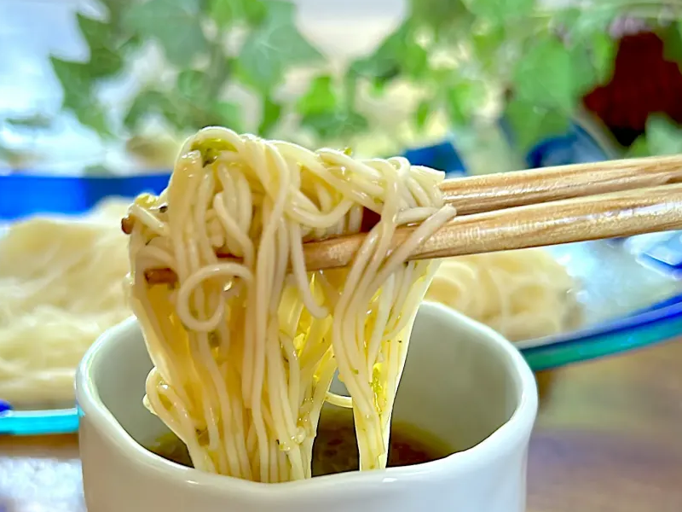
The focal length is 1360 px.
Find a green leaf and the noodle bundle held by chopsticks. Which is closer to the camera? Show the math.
Green leaf: at (274, 49), depth: about 52.6 cm
Noodle bundle held by chopsticks: at (270, 302), depth: about 25.9 cm
Compare the depths: 25.9 < 52.6
Closer: noodle bundle held by chopsticks
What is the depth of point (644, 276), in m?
0.471
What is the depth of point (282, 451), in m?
0.277
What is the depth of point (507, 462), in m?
0.266
